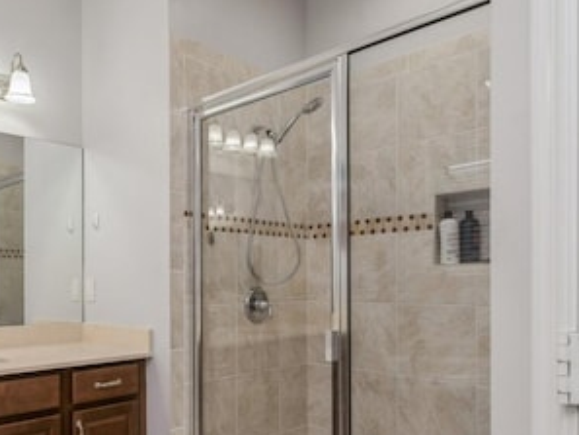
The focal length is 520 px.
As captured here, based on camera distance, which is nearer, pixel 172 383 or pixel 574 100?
pixel 574 100

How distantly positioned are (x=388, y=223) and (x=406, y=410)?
2.41ft

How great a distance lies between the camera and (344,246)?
1.89 metres

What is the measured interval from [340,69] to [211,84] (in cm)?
77

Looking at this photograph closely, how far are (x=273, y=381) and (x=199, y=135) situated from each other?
116 centimetres

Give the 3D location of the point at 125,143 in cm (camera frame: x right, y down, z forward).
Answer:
(-78, -35, 244)

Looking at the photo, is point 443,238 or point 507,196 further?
point 443,238

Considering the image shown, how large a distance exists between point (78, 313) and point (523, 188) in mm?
2203

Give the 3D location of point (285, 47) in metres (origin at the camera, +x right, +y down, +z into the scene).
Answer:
(-0.06, -0.91, 3.08)

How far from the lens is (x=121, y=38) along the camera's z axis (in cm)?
251

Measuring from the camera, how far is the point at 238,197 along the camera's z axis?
2.42 m

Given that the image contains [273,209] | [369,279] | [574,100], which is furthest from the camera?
[273,209]

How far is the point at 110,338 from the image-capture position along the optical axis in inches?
92.5

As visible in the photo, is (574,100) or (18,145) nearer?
(574,100)

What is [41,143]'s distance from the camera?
8.10 ft

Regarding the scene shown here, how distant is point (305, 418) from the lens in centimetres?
226

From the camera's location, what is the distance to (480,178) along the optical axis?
212 centimetres

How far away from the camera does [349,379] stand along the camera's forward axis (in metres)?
1.88

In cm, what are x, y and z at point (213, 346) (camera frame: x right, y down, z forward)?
(-35, 58, 231)

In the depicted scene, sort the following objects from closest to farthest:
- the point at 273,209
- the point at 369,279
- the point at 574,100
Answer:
1. the point at 574,100
2. the point at 369,279
3. the point at 273,209

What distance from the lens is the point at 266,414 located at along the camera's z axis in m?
2.36

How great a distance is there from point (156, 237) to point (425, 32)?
4.05 feet

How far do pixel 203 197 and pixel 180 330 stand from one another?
1.98ft
